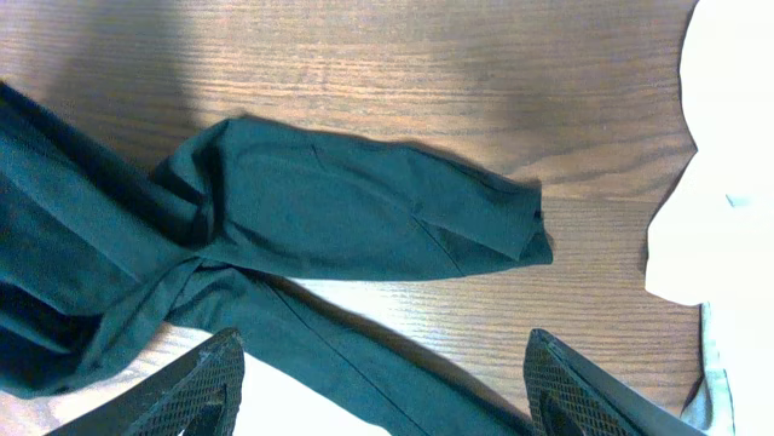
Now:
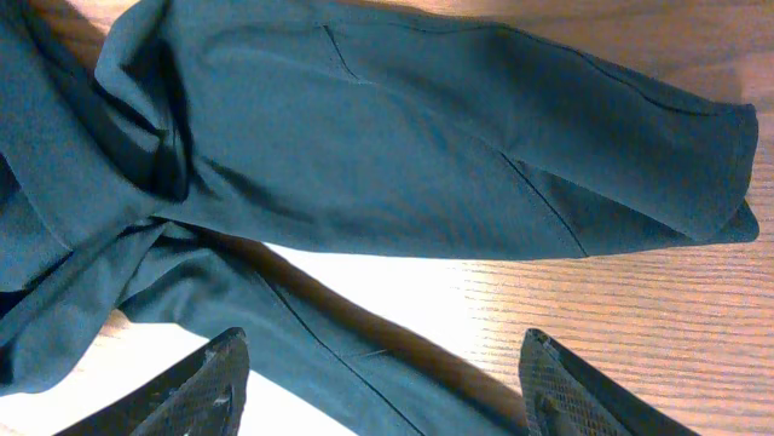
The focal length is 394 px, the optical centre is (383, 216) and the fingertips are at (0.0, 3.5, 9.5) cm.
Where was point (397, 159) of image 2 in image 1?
[351, 220]
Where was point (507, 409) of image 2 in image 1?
[438, 368]
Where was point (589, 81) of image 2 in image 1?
[453, 175]
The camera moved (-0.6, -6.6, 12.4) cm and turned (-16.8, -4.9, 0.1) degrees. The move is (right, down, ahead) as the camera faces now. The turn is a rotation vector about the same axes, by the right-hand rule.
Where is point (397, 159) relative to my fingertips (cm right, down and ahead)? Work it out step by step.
Match in image 1: (351, 220)
Lens distortion: small
Corrected for the turn = (351, 220) rotated by (16.8, 4.9, -0.1) degrees = (384, 102)
Parallax in y = 102 - 159 = -57 px
Pixels from centre = 102 - 216 = -114 px
Depth = (focal length · move down - pixels from centre · move ahead) / parallax = (394 · (-6.6) - (-114) · 12.4) / (-57) = (-2600.4 - (-1413.6)) / (-57) = -1186.8 / (-57) = 20.8 cm
Right of the camera = (x - centre x) · depth / focal length = (397 - 383) · 20.8 / 394 = 0.7 cm
Down from the camera = (y - centre y) · depth / focal length = (159 - 216) · 20.8 / 394 = -3.0 cm
Offset = (right, down, depth) - fingertips = (0.7, -3.0, 20.8) - (0.0, 3.5, 9.5) = (0.7, -6.5, 11.3) cm
Would closing now pinch that exact spot? no
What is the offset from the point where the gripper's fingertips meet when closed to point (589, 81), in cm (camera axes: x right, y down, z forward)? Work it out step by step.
Match in image 1: (453, 175)
Lens distortion: small
Corrected for the turn = (453, 175) rotated by (16.8, 4.9, -0.1) degrees = (496, 48)
Parallax in x = 496 - 589 = -93 px
Pixels from centre = 496 - 383 = 113 px
Depth = (focal length · move right - pixels from centre · move ahead) / parallax = (394 · (-0.6) - 113 · 12.4) / (-93) = (-236.4 - 1401.2) / (-93) = -1637.6 / (-93) = 17.6 cm
Right of the camera = (x - centre x) · depth / focal length = (589 - 383) · 17.6 / 394 = 9.2 cm
Down from the camera = (y - centre y) · depth / focal length = (81 - 216) · 17.6 / 394 = -6.0 cm
Offset = (right, down, depth) - fingertips = (9.2, -6.0, 17.6) - (0.0, 3.5, 9.5) = (9.2, -9.5, 8.1) cm
Would closing now pinch that exact spot? no
